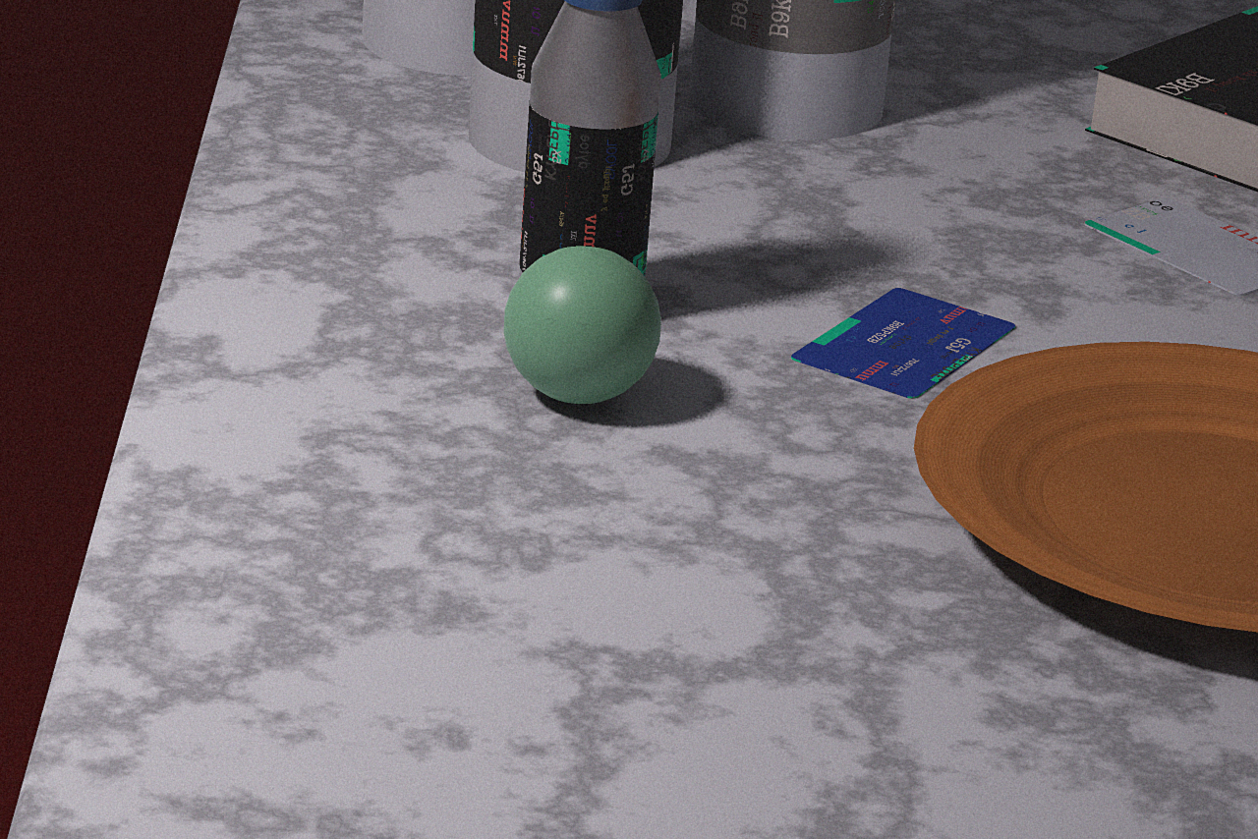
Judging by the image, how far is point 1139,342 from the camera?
47.66 inches

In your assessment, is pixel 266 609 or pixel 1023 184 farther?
pixel 1023 184

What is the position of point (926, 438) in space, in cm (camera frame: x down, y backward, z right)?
(0.7, -112.6, 10.3)

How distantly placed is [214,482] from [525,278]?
0.452 ft

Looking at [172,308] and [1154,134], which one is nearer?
[172,308]

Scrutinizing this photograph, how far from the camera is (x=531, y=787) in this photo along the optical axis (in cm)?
94.3

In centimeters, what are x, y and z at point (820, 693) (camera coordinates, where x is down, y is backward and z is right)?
(8.5, -100.2, 5.9)

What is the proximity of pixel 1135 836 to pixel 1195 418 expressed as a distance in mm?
276

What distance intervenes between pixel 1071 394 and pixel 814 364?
3.88 inches

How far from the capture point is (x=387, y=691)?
98.5cm

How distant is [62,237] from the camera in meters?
3.10

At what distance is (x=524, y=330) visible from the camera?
1146 millimetres

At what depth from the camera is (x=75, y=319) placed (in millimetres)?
2941

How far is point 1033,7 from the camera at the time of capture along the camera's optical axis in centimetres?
160.9

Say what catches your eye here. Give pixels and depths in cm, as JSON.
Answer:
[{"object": "card", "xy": [1187, 242], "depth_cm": 134.8}]

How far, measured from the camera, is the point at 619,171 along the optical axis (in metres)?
1.20

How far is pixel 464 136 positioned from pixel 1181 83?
31.9cm

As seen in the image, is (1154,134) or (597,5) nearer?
(597,5)
